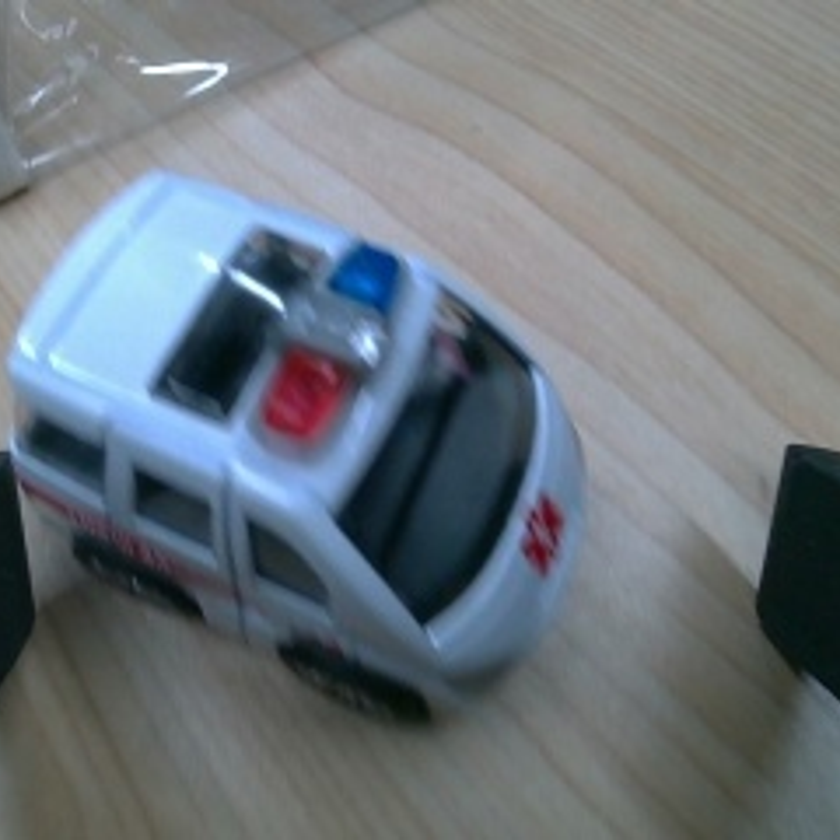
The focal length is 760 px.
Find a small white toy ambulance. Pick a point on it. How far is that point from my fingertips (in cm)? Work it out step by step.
Where the fingertips would meet: at (388, 464), depth ≈ 11.2 cm
Small white toy ambulance: at (295, 446), depth ≈ 7.8 cm
Ahead = object depth − fingertip depth = 7.8 − 11.2 = -3.4 cm
Right of the fingertips ≈ -1.2 cm
Down from the fingertips ≈ -0.4 cm
Straight-line distance = √(ahead² + right² + down²) = √((-3.4)² + (-1.2)² + (-0.4)²) = 3.6 cm
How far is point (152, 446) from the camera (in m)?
0.079
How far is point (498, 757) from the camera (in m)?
0.089
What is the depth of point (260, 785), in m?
0.088
